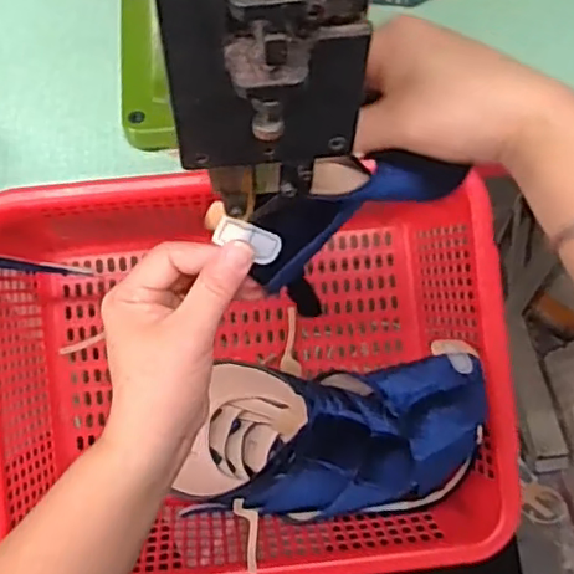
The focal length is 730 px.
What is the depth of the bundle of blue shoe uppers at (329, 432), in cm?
60.9
